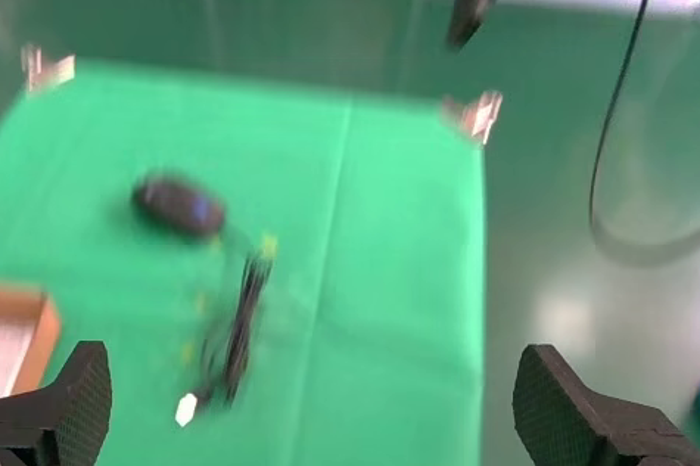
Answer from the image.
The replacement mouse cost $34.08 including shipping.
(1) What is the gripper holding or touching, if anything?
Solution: The gripper isn't holding or touching anything.
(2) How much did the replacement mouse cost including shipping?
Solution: It cost $34.08 including shipping.
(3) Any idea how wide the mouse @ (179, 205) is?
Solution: about 56mm
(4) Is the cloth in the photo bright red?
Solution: No, the cloth is green.
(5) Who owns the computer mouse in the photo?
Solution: Can't tell from the photo.
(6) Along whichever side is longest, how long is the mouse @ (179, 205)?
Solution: about 102mm
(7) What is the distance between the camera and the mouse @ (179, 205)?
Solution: about 663mm
